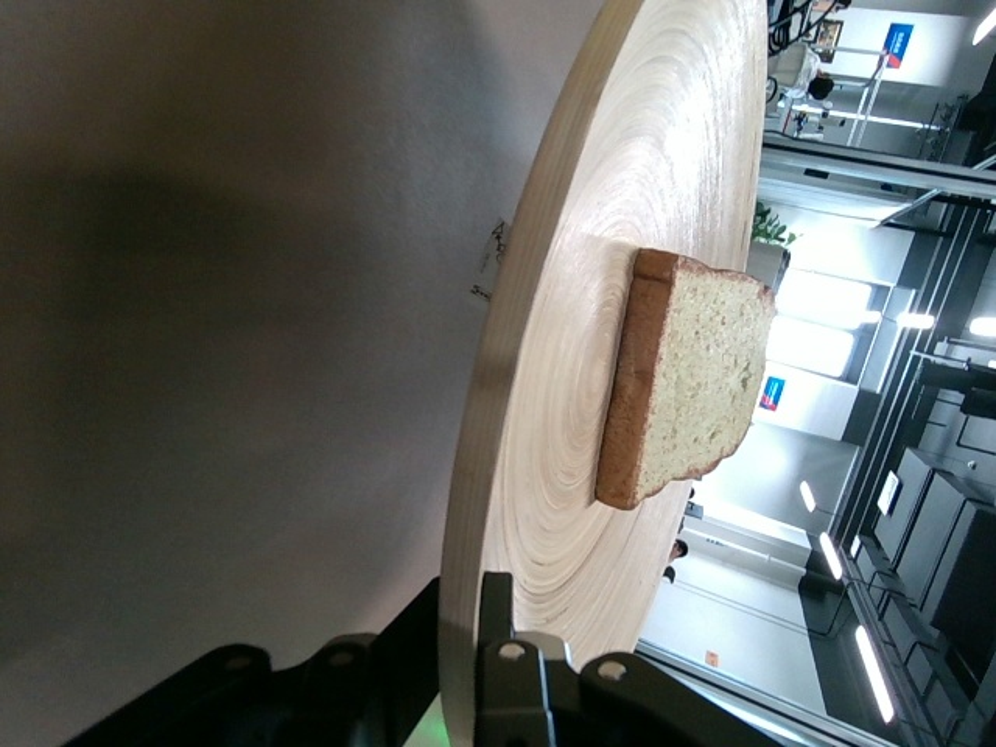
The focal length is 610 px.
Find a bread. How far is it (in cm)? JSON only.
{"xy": [694, 382], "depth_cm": 25.5}
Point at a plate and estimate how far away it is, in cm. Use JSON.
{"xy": [561, 388], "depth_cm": 19.0}
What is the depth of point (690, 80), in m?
0.213
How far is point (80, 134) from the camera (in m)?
0.128
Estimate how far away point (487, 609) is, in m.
0.138
